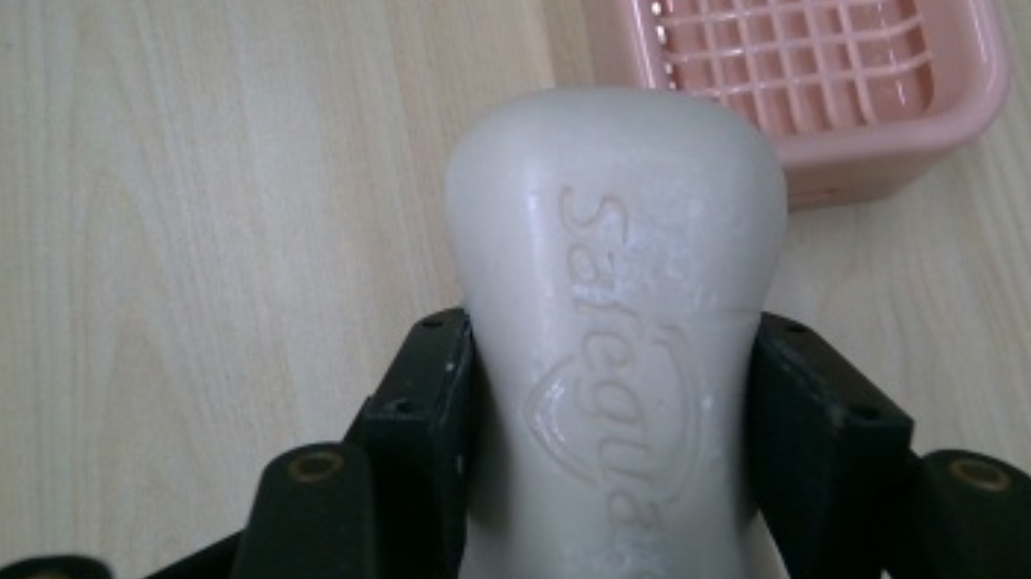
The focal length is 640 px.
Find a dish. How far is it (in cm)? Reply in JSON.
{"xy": [859, 119], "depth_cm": 14.4}
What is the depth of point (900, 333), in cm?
16.5
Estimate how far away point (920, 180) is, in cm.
17.2
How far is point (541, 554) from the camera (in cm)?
6.9
